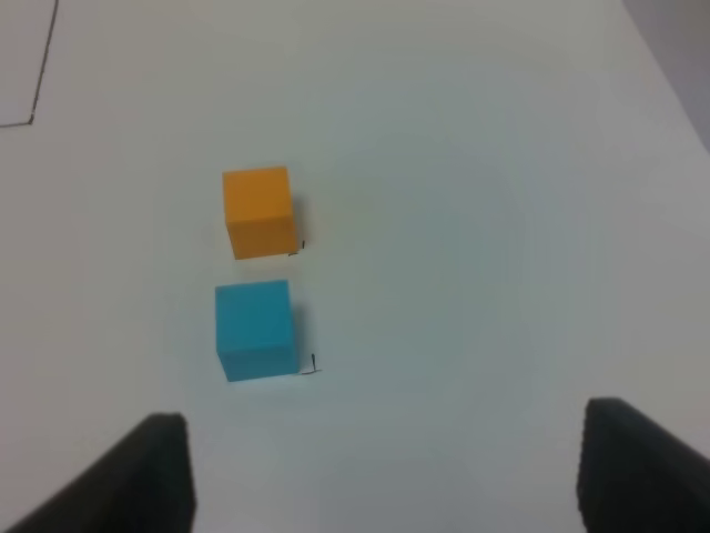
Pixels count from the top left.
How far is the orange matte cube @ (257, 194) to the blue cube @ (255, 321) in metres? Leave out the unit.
0.088
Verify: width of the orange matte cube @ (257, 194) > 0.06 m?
nope
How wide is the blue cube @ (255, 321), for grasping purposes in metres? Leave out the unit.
0.040
